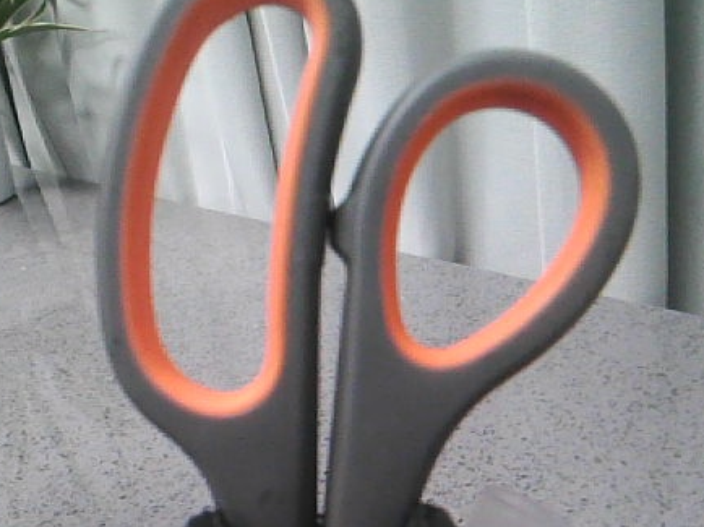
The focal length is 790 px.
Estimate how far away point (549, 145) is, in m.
0.45
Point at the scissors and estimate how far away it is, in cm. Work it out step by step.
Position in the image: (404, 394)
Edges: (98, 250), (493, 387)
Size in the image = √((493 − 98)² + (387 − 250)²) = 418 px
True size ≈ 6.2 cm
Distance from the camera = focal length × true size ÷ size in the image = 790 × 6.2 ÷ 418 = 11.7 cm
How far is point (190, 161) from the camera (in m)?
0.78
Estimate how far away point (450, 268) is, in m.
0.54
